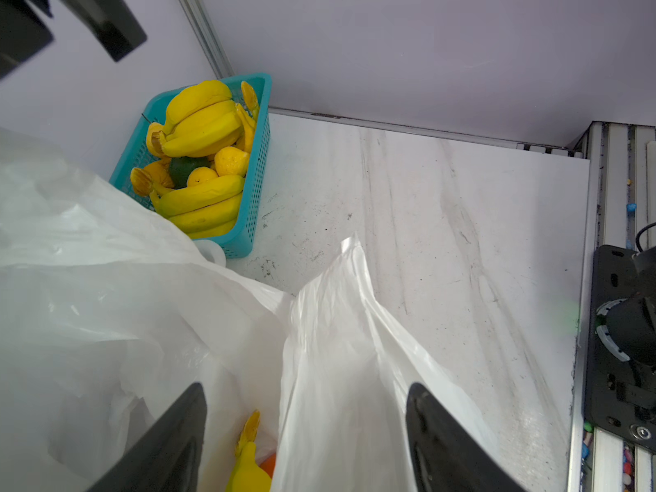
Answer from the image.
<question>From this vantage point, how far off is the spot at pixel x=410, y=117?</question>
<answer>56.7 cm</answer>
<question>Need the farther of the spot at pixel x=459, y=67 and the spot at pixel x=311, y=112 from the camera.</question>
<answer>The spot at pixel x=311, y=112</answer>
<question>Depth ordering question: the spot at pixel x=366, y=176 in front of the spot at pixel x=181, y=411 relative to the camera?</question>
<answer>No</answer>
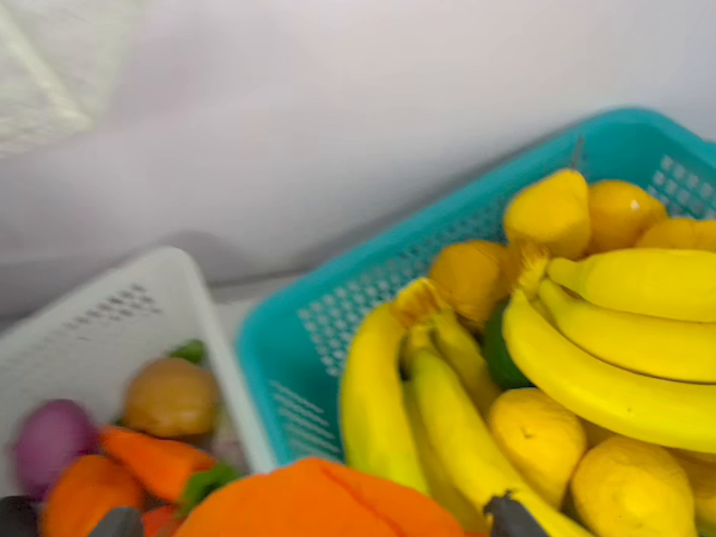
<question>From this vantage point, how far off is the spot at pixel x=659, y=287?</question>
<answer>27.6 cm</answer>
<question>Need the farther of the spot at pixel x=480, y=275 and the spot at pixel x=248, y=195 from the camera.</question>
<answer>The spot at pixel x=248, y=195</answer>
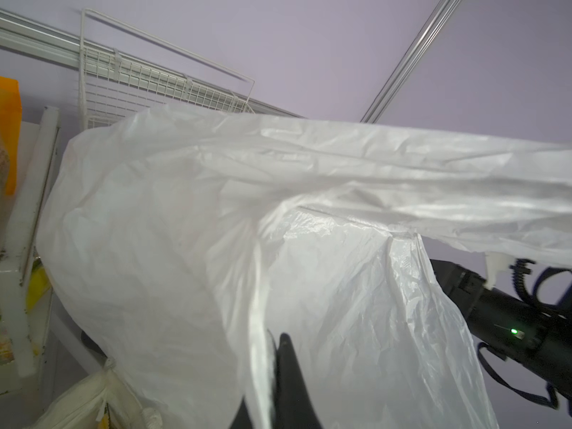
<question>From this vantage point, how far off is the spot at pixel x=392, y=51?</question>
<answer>62.4 cm</answer>
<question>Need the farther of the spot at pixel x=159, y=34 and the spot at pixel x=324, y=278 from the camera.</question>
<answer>The spot at pixel x=159, y=34</answer>
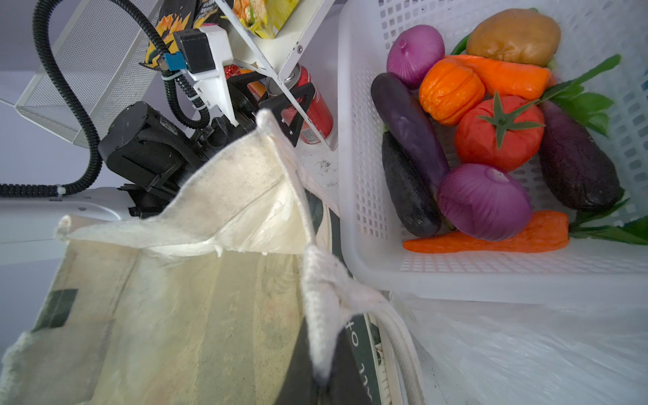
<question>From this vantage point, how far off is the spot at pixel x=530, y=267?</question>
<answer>17.4 cm</answer>
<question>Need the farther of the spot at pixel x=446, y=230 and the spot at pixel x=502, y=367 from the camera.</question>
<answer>The spot at pixel x=446, y=230</answer>
